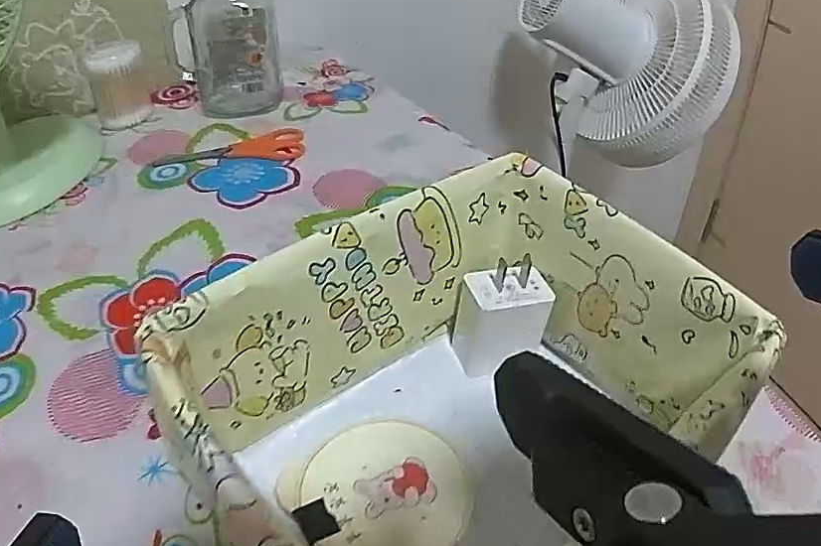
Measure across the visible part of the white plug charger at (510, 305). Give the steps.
Physical span ≈ 5.6 cm
Edges: (449, 341), (548, 284)
Span in pixels = √((548 - 449)² + (341 - 284)²) = 114 px
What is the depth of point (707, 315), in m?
0.21
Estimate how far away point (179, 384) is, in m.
0.19
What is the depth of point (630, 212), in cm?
120.1
